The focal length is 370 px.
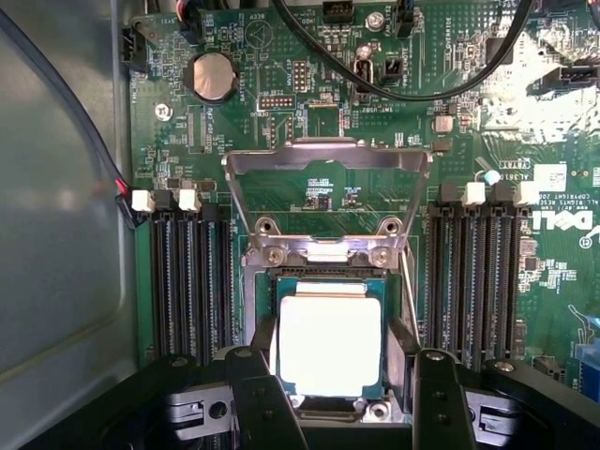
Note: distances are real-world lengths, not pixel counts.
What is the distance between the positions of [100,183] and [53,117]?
33mm

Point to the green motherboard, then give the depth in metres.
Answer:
(319, 121), 0.164 metres

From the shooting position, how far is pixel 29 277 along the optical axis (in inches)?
4.64

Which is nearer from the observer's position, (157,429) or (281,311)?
(157,429)

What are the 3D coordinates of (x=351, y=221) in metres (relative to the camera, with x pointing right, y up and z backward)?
(0.023, 0.003, -0.166)

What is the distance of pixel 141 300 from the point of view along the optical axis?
0.176 meters

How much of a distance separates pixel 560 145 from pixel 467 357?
0.100 meters

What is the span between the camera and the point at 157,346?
0.176 metres

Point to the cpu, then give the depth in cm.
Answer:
(331, 343), 14.8 cm

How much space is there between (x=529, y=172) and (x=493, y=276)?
48 millimetres

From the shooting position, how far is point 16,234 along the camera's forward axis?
113 mm

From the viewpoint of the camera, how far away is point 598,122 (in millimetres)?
154

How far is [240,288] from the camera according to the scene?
17.1cm

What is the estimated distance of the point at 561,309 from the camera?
0.161 meters

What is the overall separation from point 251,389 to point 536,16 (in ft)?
0.595

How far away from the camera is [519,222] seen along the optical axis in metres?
0.156

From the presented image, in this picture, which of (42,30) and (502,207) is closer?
(42,30)

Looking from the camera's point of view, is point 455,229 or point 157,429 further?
point 455,229

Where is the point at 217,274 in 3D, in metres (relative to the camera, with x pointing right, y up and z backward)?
(-0.038, -0.021, -0.171)
